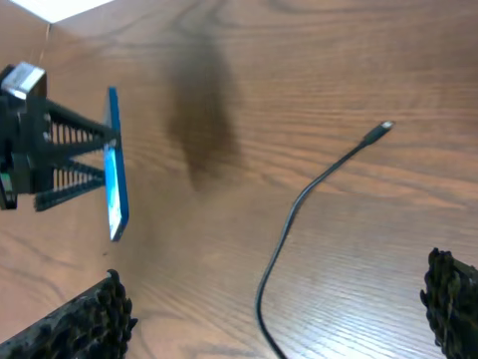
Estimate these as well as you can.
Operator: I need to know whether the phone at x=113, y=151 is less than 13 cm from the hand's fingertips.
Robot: no
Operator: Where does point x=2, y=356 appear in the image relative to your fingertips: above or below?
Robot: below
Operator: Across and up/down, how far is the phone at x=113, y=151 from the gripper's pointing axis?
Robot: left: 15.1 cm / down: 3.6 cm
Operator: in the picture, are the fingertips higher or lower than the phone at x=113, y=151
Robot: lower
